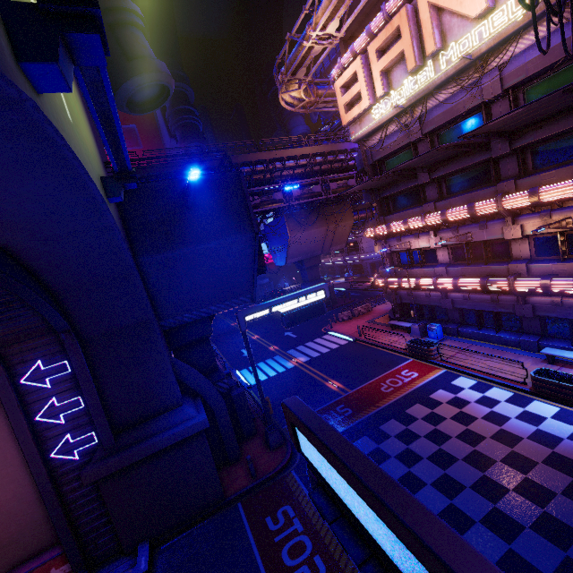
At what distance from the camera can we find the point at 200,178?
11.7 metres

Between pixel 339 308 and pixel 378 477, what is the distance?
3674cm

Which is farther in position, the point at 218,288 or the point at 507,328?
the point at 507,328

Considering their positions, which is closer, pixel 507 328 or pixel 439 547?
pixel 439 547

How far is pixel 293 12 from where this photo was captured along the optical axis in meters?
74.9

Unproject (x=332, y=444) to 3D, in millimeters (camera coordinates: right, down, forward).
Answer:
(570, 1954, 3543)

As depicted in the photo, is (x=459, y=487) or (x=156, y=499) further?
(x=156, y=499)

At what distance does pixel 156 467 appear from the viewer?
1115 cm

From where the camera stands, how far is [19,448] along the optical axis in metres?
10.2

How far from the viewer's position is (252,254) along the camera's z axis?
13547 mm

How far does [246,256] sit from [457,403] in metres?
13.1

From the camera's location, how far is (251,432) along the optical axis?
1602 centimetres

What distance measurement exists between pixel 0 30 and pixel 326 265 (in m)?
66.7

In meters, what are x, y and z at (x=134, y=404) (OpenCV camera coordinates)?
(-5.93, 4.60, 11.19)

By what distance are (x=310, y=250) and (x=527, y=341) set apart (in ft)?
85.0

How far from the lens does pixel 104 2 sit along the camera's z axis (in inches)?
390

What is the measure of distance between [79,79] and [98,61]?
84 cm

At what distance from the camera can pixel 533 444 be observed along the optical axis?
11.3m

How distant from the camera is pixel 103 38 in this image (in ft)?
10.6

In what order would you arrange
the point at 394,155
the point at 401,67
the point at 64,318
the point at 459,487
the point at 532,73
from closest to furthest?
the point at 64,318, the point at 459,487, the point at 532,73, the point at 401,67, the point at 394,155

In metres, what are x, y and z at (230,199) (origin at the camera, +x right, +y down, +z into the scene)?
(-2.38, -3.72, 12.21)

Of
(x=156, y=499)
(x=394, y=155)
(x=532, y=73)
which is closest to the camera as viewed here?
(x=156, y=499)

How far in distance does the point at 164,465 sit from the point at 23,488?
15.4 ft
